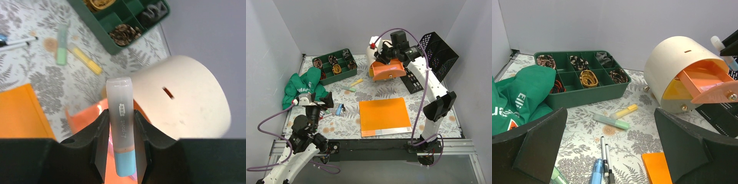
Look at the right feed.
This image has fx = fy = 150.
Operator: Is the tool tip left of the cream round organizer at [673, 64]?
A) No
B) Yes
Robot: B
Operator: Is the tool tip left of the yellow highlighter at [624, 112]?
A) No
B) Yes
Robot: B
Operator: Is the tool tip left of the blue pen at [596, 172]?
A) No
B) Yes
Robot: A
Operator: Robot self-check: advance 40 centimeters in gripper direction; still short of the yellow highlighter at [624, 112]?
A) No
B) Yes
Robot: A
